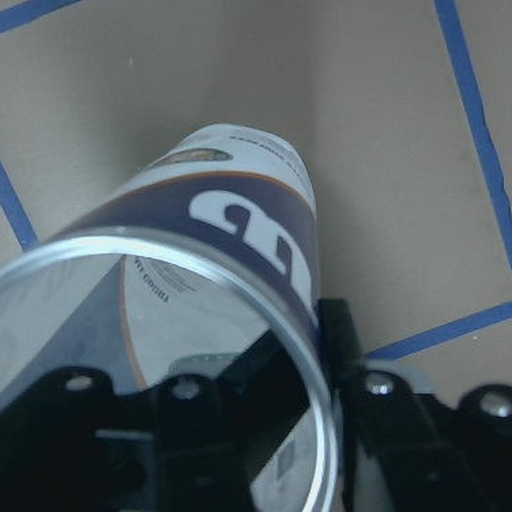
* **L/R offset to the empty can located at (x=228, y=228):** Left 2.0 centimeters
